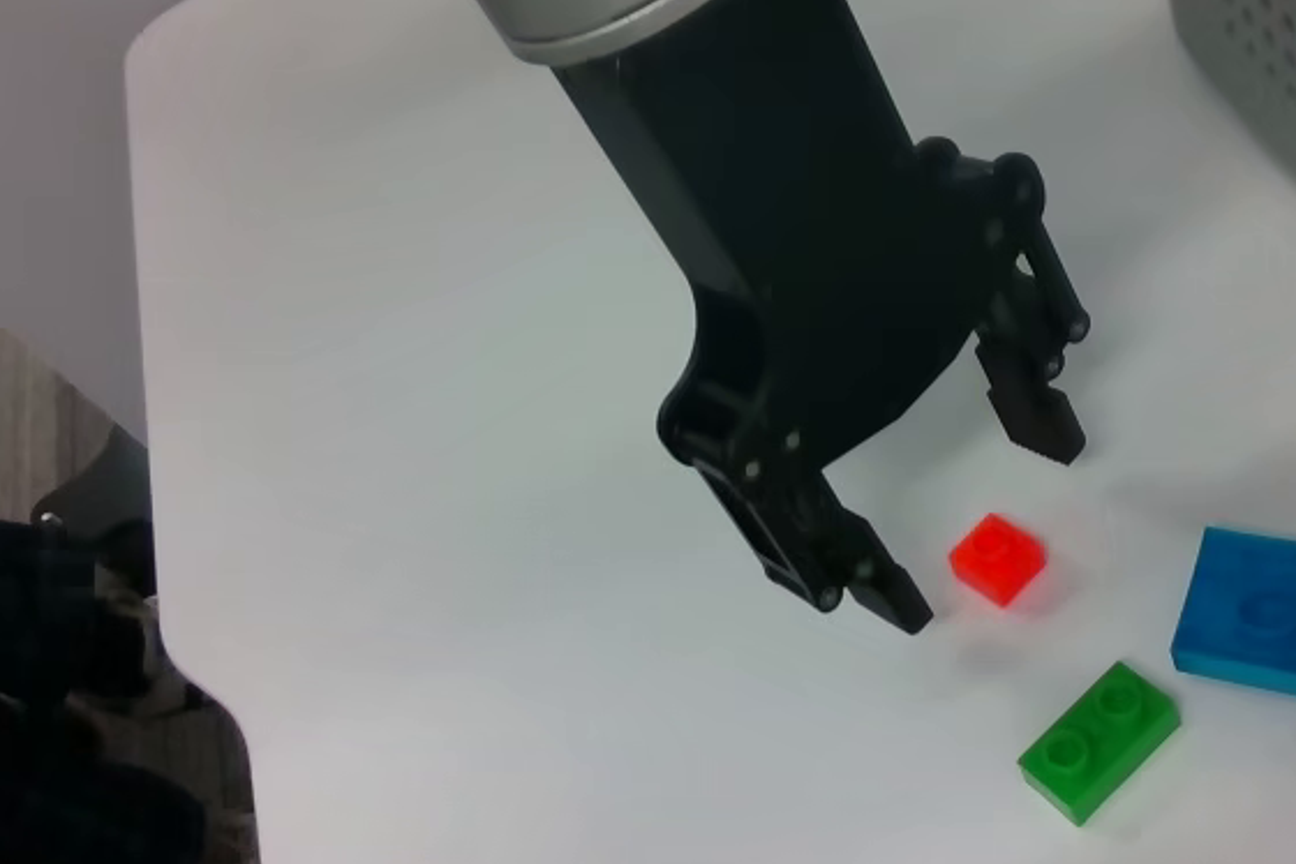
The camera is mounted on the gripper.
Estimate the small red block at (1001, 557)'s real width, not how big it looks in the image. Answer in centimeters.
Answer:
1.9
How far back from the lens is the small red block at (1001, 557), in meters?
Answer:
0.323
